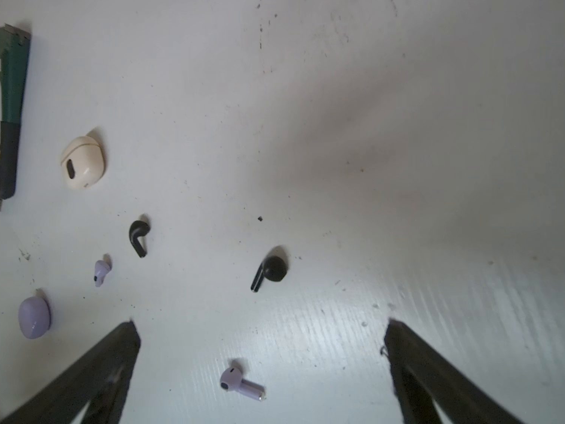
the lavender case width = 43 mm
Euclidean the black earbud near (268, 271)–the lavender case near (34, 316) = 339 mm
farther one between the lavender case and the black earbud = the lavender case
